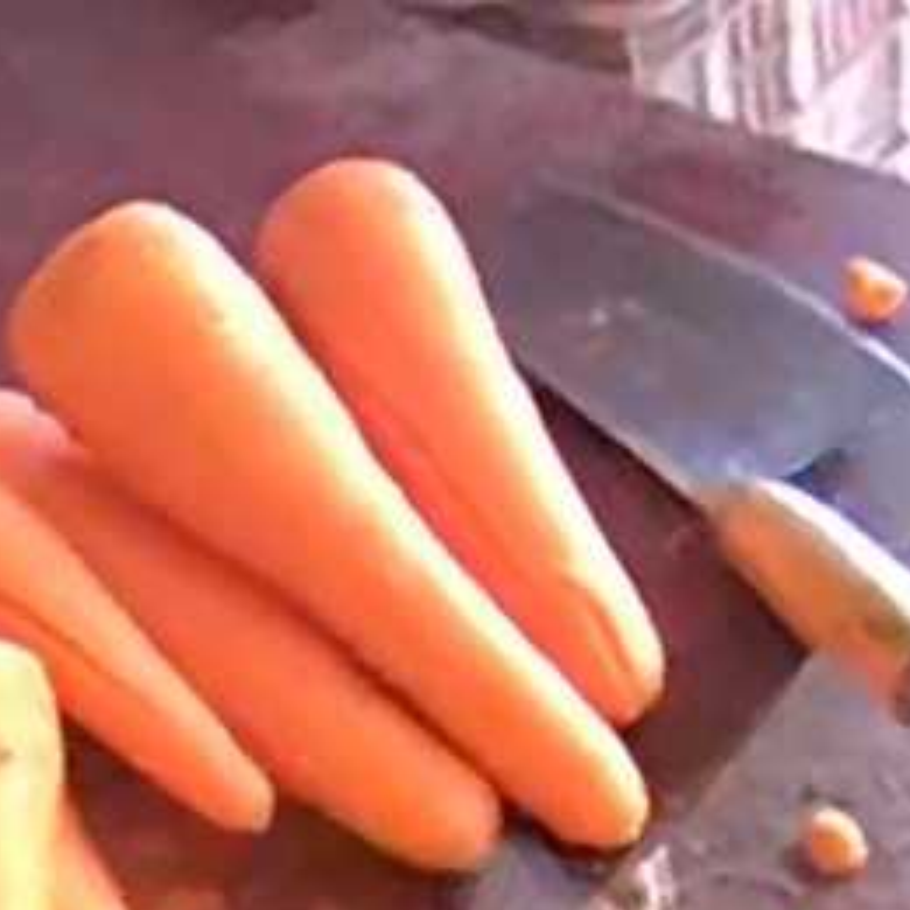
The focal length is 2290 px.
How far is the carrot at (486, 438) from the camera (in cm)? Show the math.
Edge pixels: (305, 174), (643, 712)
Real size ≈ 17.9 cm
Apparent size = sqrt((643 - 305)^2 + (712 - 174)^2) = 635 px
Depth = focal length * real size / apparent size = 2290 * 17.9 / 635 = 64.6 cm
